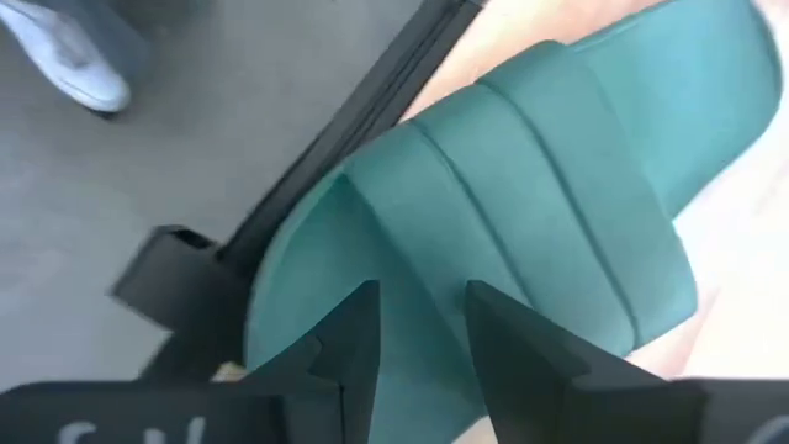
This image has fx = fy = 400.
Operator: You're trying to reach the strap at pixel (543, 185). Move left or right?
Robot: right
Operator: Looking down the gripper's axis, how far ahead of the tips is the strap at pixel (543, 185)? [inches]
Robot: 0.9 inches
Operator: Using the camera on the wrist, should the hand be nudged up or down to point right at the strap at pixel (543, 185)?
Robot: up
